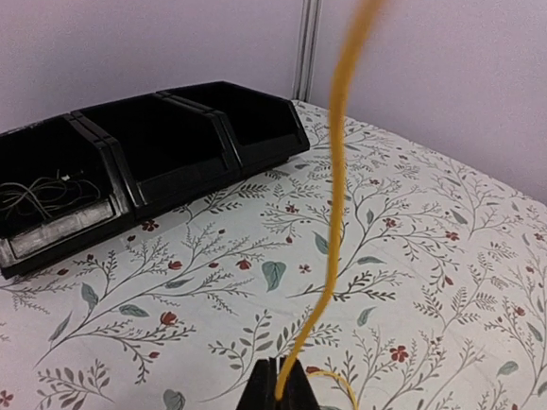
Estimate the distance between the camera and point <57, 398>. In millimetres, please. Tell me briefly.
About 137 millimeters from the camera.

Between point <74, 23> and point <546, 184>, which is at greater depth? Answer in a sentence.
Point <546, 184> is the more distant one.

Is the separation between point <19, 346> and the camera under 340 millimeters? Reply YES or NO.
YES.

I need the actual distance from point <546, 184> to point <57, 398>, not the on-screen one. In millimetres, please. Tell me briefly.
About 721 millimeters.

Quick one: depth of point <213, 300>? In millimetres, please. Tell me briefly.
Roughly 222 millimeters.

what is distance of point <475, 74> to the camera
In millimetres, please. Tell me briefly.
481 millimeters, roughly.

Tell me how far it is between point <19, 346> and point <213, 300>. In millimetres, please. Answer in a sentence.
I get 148 millimeters.

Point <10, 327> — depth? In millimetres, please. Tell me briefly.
Roughly 167 millimeters.

